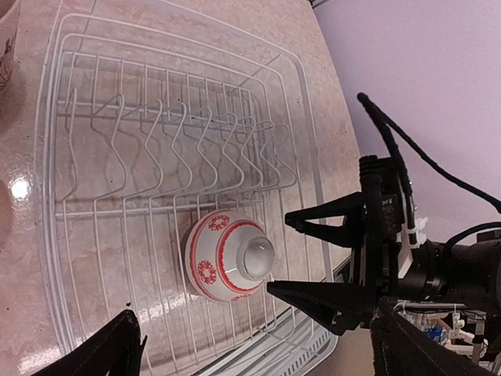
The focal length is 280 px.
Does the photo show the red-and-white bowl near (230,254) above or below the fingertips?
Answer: above
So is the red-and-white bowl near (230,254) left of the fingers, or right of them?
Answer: left
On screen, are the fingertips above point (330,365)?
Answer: yes
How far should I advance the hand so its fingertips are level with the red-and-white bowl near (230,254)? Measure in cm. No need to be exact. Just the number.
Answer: 16
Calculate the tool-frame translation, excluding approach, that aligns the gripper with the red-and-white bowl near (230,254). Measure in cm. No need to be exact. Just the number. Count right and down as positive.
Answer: (-2, 10)
